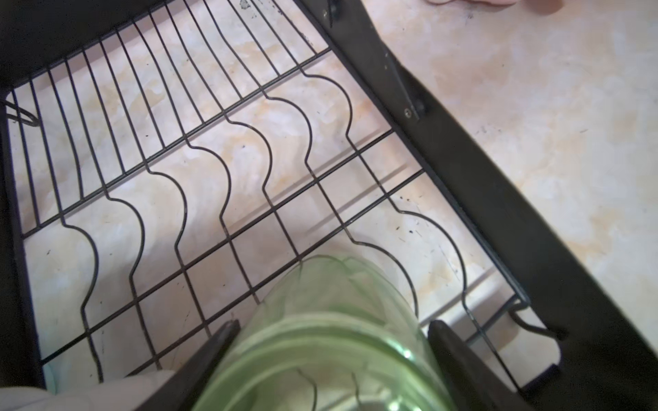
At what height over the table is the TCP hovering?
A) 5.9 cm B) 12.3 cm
A

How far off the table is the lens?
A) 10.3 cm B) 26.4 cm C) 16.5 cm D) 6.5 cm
C

